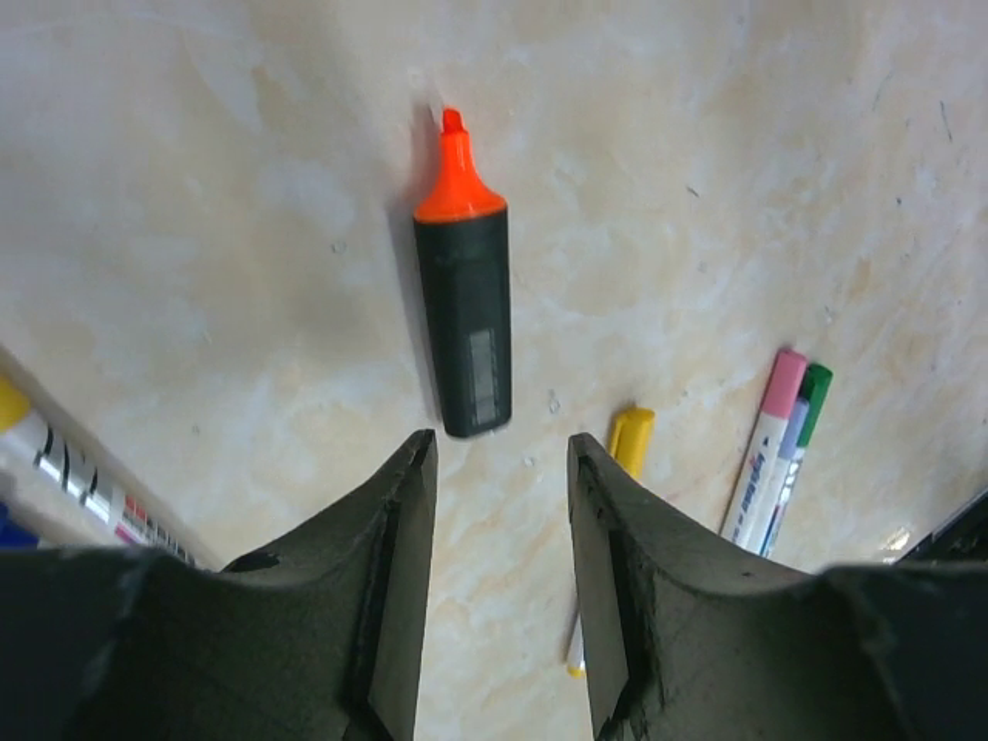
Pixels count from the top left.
the orange marker camera distance (metres)	0.160
camera range to the green cap seen at (814, 386) (metres)	0.286
the orange marker end-to-end length (metres)	0.096
required jaw opening for the orange marker (metres)	0.025
camera-nearest of the yellow cap seen at (633, 428) and the purple cap seen at (788, 448)	yellow cap
